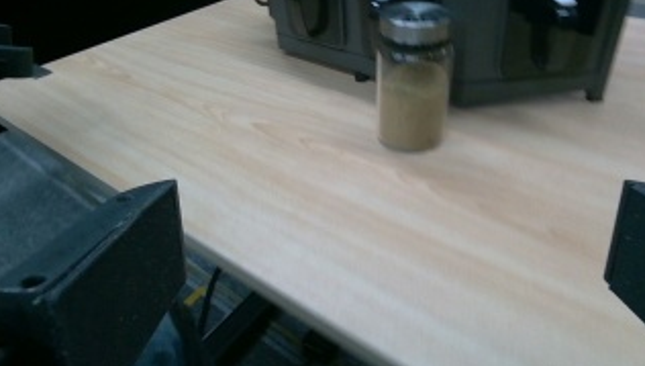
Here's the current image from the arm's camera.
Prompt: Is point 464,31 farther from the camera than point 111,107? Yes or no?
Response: no

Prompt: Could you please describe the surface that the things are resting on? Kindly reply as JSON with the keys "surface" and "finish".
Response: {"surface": "table", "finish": "light wood grain"}

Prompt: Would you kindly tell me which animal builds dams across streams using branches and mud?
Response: The beaver

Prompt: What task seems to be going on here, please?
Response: Possibly reaching for a shaker jar

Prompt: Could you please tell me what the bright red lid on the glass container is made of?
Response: The lid isn't bright red; it is silver and looks like metal.

